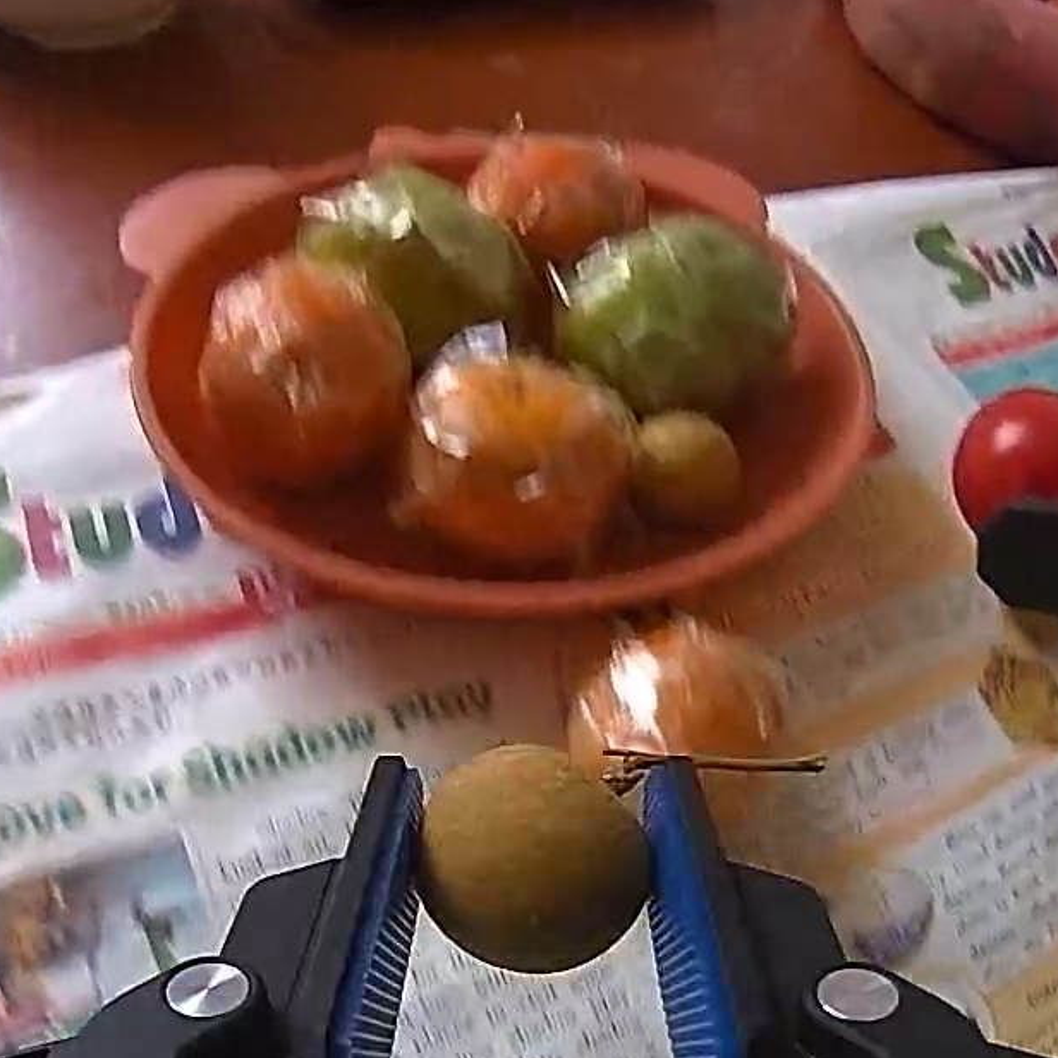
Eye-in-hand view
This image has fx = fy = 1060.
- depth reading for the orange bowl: 22 centimeters
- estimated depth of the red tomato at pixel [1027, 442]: 15 centimeters
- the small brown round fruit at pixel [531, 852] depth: 11 centimeters
